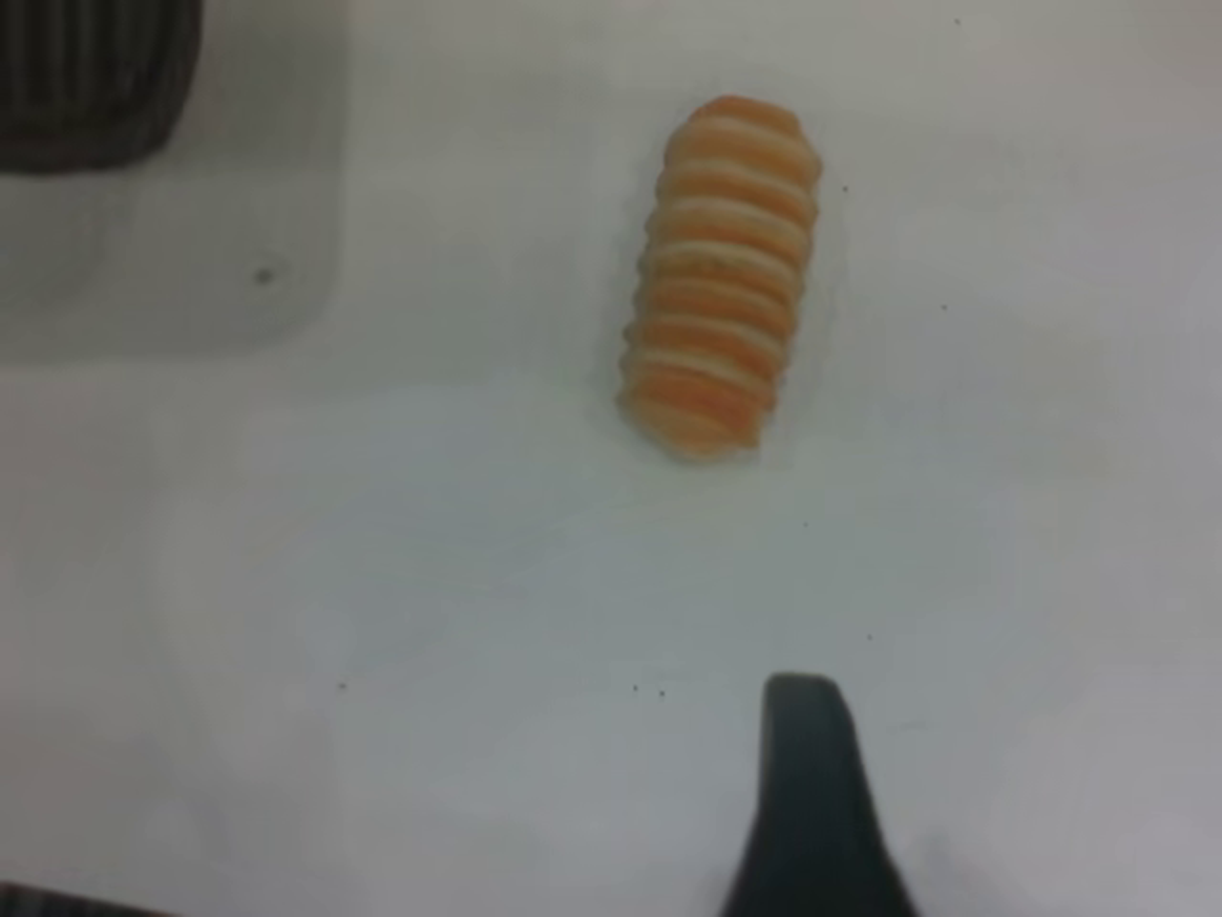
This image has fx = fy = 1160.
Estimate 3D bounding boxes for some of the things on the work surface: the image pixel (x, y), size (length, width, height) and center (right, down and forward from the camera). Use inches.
1. orange ridged bread roll: [728, 255]; [5.6, 2.4, 1.7]; [1.7, -2.7, 17.7] in

